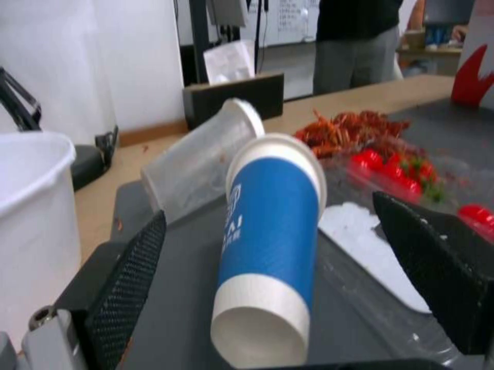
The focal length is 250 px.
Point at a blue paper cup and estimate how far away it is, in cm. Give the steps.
Pixel: (275, 178)
Edge pixels: (223, 247), (315, 256)
Apparent size = √((315 - 223)² + (256 - 247)²) = 92 px
True size ≈ 6.4 cm
Distance = focal length × true size / apparent size = 250 × 6.4 / 92 = 17.4 cm
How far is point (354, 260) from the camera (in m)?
0.233
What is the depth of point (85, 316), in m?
0.069
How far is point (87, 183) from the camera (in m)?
0.414
